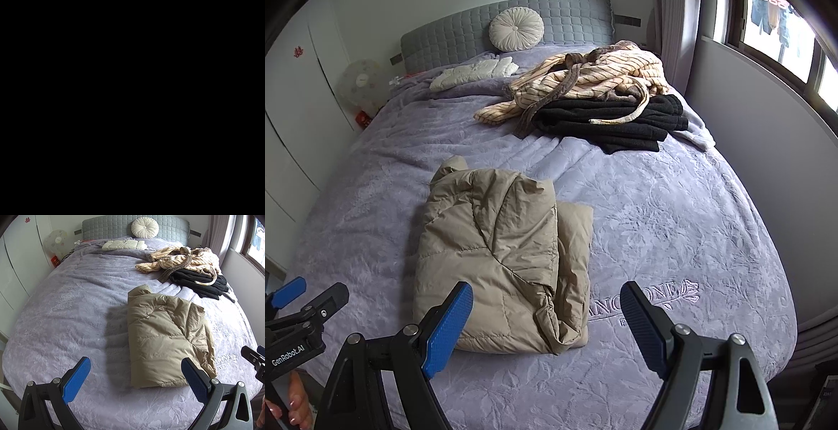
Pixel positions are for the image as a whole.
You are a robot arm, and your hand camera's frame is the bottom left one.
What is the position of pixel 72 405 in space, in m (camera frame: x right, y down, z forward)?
(-0.214, 0.286, 0.251)

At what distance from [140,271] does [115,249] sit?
499 mm

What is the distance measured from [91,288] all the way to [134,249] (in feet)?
1.985

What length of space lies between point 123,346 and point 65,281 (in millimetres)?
773

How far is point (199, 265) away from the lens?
1.837 ft

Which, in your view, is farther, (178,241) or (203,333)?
(178,241)

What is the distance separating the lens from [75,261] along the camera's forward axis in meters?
0.985

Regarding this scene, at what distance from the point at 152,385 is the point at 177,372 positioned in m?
0.074

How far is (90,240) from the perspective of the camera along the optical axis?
1249 mm

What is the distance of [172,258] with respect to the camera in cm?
57.9

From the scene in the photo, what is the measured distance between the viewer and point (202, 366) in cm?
26.0

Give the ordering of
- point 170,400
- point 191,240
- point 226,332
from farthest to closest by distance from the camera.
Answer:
1. point 191,240
2. point 226,332
3. point 170,400

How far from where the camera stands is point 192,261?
553 mm

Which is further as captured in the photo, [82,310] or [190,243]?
[190,243]

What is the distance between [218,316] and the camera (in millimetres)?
463

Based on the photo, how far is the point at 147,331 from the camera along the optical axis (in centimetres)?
31.3

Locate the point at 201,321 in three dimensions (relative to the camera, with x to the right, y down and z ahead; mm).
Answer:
(228, -5, 302)
